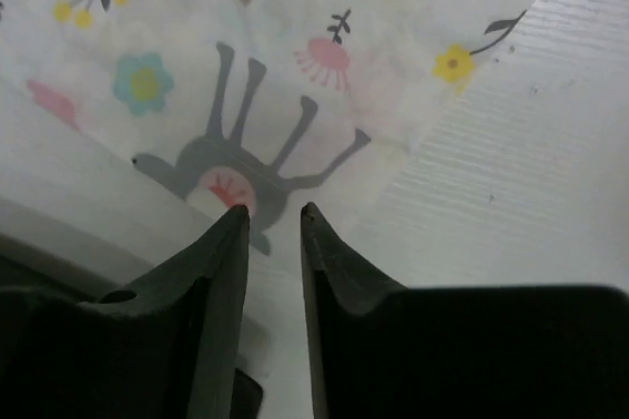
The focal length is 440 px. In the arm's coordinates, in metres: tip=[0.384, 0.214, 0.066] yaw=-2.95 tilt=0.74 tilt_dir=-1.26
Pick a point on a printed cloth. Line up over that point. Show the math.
Printed cloth: pixel (210, 31)
Going straight down, the gripper lands at: (286, 190)
Gap right in the image ≈ -0.028 m
Gap up in the image ≈ 0.065 m
Image right, in the arm's axes = (cos(yaw), sin(yaw)) = (cos(-2.95), sin(-2.95)) = (-0.982, -0.190)
Image up, in the arm's axes = (-sin(yaw), cos(yaw)) = (0.190, -0.982)
Move = gap right × image right + gap up × image up = -0.028 × (-0.982, -0.190) + 0.065 × (0.190, -0.982) = (0.040, -0.059) m
Target = tip + move = (0.384, 0.214) + (0.040, -0.059) = (0.424, 0.155) m
Distance to move = √(0.040² + (-0.059)²) = 0.071 m
Lined up already (within 0.02 m)? 0.071 ≥ 0.02, so no
